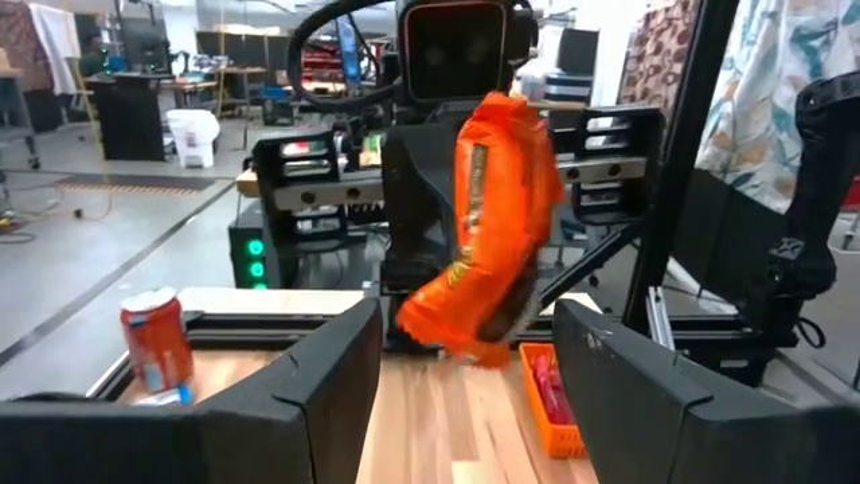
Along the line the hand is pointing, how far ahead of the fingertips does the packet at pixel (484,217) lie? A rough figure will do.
around 2 centimeters
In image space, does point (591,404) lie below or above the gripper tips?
below
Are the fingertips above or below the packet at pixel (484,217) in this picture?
below
